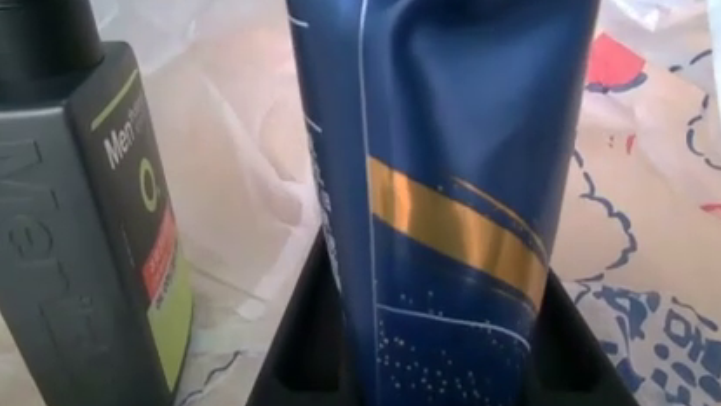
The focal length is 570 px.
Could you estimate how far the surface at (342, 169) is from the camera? Roughly 0.059m from the viewpoint.
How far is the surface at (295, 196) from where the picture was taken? Its depth is about 0.256m.
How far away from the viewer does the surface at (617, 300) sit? It's 0.195m away.
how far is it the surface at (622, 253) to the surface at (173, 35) About 0.178m.
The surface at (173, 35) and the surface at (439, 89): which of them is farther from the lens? Farther: the surface at (173, 35)
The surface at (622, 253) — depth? Roughly 0.208m from the viewpoint.
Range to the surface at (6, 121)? I'd say 0.113m.
